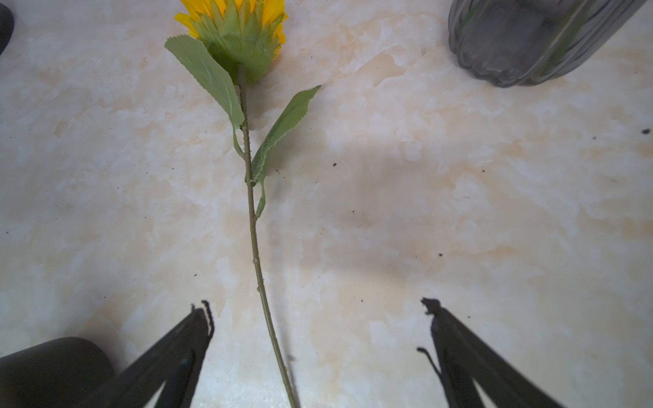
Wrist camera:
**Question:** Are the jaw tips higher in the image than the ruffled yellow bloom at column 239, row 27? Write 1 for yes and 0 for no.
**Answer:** 0

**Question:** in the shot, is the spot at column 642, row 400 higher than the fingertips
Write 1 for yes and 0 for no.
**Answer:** 0

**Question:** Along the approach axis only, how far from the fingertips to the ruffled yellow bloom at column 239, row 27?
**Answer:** around 13.2 cm

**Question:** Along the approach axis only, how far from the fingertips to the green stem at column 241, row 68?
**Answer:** around 14.5 cm

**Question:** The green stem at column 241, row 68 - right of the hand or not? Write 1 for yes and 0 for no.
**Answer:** 0

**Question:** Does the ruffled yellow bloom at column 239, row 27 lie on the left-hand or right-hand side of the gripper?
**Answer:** left

